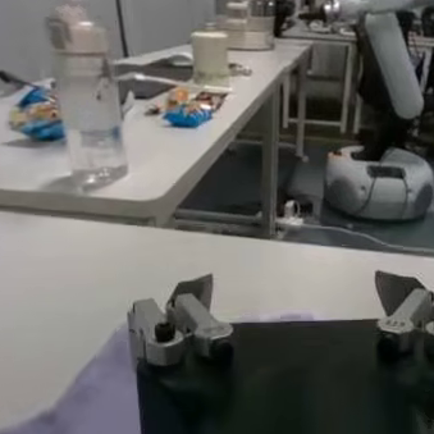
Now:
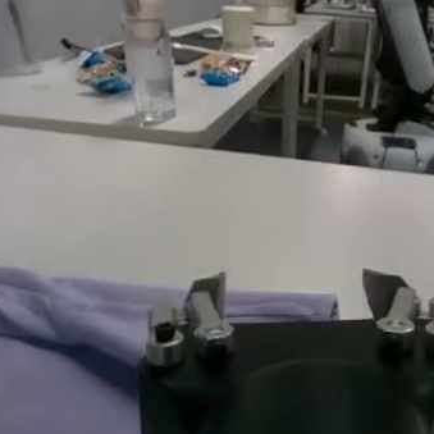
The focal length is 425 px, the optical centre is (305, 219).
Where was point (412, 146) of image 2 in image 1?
[401, 176]
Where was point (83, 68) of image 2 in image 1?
[19, 107]
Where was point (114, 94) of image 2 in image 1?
[52, 142]
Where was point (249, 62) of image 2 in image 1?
[223, 95]
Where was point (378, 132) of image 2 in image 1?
[364, 161]
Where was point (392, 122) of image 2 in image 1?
[378, 150]
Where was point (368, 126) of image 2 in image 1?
[353, 154]
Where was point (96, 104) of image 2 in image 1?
[25, 158]
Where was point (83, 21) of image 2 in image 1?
[42, 47]
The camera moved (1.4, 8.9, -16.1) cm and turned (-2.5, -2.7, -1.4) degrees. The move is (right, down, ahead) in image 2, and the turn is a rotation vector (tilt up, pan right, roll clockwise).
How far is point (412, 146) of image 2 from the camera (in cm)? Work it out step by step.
Same point in image 1: (401, 176)
Lens distortion: small
Without the rotation = (401, 176) rotated by (2.5, 2.7, 1.4) degrees = (424, 159)
Disparity in y = 159 − 146 = 13 px
Pixels from centre = 159 − 219 = -60 px
Depth = (focal length × move down − pixels from centre × move ahead) ÷ disparity = (425 × 8.9 − (-60) × (-16.1)) ÷ 13 = (3782.5 − 966) ÷ 13 = 2816.5 ÷ 13 = 216.7 cm
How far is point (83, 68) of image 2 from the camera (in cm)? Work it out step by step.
Same point in image 1: (19, 107)
Lens distortion: small
Without the rotation = (19, 107) rotated by (2.5, 2.7, 1.4) degrees = (47, 84)
Disparity in x = 47 − 83 = -36 px
Pixels from centre = 47 − 305 = -258 px
Depth = (focal length × move right − pixels from centre × move ahead) ÷ disparity = (425 × 1.4 − (-258) × (-16.1)) ÷ (-36) = (595 − 4153.8) ÷ (-36) = -3558.8 ÷ (-36) = 98.9 cm
